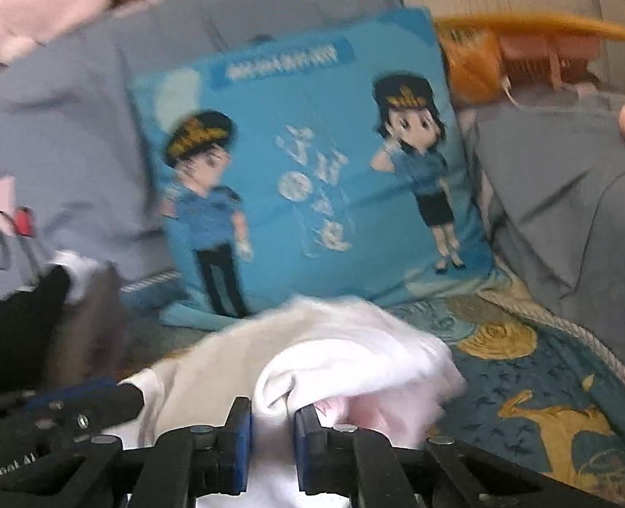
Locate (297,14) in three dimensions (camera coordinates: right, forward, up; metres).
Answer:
(-0.015, 0.563, 0.340)

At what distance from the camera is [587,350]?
1.132 ft

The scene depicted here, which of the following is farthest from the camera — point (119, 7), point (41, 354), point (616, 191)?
point (119, 7)

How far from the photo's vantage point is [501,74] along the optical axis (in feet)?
1.73

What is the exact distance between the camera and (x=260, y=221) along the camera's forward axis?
477 millimetres

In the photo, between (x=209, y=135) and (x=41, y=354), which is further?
(x=209, y=135)

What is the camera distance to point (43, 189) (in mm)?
585

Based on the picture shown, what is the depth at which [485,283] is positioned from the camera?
0.48 m

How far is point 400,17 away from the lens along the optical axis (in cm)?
52.8

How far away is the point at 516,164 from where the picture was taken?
1.376 ft

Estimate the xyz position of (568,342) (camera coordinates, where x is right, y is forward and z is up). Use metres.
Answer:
(0.248, 0.370, -0.077)

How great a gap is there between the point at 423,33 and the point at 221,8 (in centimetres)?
28.0

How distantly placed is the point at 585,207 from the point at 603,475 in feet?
0.73

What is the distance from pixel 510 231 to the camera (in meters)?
0.48

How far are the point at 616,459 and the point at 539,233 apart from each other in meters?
0.22

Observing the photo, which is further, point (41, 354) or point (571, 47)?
point (571, 47)

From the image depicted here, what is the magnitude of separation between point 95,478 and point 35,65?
27.88 inches

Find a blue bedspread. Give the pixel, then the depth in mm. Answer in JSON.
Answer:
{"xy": [537, 385], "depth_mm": 333}
